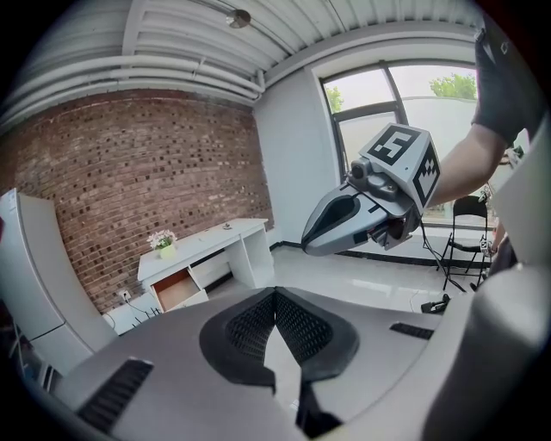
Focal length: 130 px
Q: Which one is more in the foreground, the spot at (248, 105) or the spot at (192, 227)?
Options: the spot at (248, 105) | the spot at (192, 227)
A: the spot at (192, 227)
Q: What is the distance between the camera and the spot at (185, 280)?
Options: 6.4 ft | 2.8 ft | 4.3 ft | 1.9 ft
A: 2.8 ft
Q: distance camera the spot at (269, 163)
Options: 15.0 ft | 6.8 ft | 1.4 ft | 3.1 ft
A: 6.8 ft
